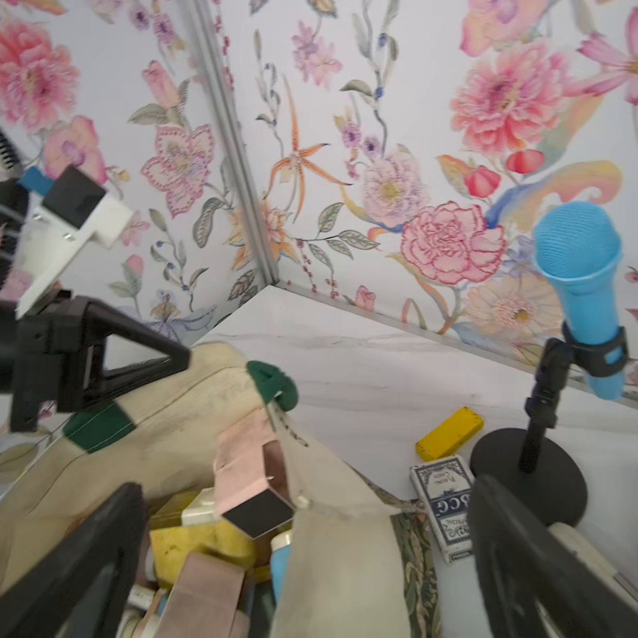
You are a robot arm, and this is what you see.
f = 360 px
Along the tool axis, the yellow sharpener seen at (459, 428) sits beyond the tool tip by 0.28 m.
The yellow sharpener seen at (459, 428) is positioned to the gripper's right.
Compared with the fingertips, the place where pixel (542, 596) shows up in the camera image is lower.
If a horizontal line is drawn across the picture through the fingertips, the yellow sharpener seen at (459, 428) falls above it.
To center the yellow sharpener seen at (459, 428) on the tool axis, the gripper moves 0.20 m right and 0.25 m down.
